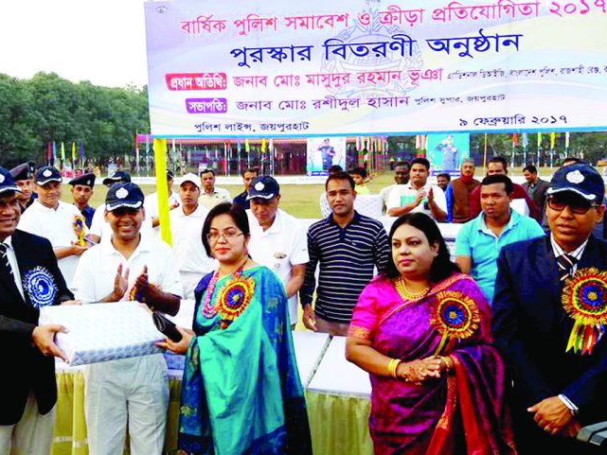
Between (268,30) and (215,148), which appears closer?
(268,30)

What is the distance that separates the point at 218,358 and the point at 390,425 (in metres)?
0.77

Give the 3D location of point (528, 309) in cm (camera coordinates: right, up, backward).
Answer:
(92, -34, -261)

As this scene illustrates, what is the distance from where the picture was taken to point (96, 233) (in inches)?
205

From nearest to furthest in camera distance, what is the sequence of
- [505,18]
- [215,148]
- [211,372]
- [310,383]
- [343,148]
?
[211,372], [310,383], [505,18], [343,148], [215,148]

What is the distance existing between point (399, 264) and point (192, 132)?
3049mm

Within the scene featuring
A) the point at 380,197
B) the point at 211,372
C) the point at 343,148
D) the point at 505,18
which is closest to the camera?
the point at 211,372

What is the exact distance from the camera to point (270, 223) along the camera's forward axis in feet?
14.8

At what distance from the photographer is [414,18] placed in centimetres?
478

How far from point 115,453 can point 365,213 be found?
5.15 meters

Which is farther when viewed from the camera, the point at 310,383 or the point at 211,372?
the point at 310,383

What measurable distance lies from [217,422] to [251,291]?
56 cm

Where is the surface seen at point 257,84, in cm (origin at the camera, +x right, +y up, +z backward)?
(-38, 118, -508)

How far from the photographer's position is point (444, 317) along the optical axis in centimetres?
256

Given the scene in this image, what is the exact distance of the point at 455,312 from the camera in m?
2.56

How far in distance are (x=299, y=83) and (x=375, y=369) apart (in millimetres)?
3093

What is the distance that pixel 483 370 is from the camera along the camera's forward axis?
8.32 ft

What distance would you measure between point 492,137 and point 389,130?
54110mm

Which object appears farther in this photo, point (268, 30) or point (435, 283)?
point (268, 30)

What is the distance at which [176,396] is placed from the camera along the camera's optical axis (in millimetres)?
3349

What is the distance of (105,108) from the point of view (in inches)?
2388

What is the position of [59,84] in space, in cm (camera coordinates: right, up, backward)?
(-2218, 1300, -5460)

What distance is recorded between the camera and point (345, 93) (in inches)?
199
